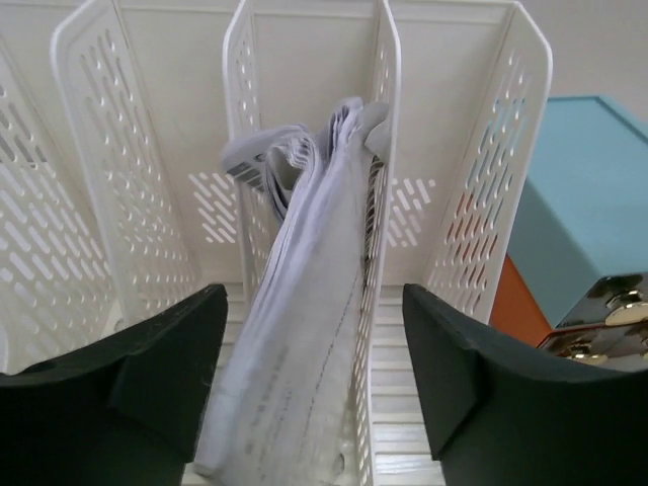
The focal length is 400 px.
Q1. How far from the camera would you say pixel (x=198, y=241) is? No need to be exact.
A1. 15 in

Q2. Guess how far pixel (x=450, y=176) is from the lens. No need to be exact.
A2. 13 in

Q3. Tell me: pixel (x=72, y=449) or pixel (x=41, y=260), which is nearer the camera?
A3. Pixel (x=72, y=449)

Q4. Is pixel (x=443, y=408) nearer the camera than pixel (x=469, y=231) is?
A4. Yes

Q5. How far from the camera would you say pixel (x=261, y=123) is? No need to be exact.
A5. 12 in

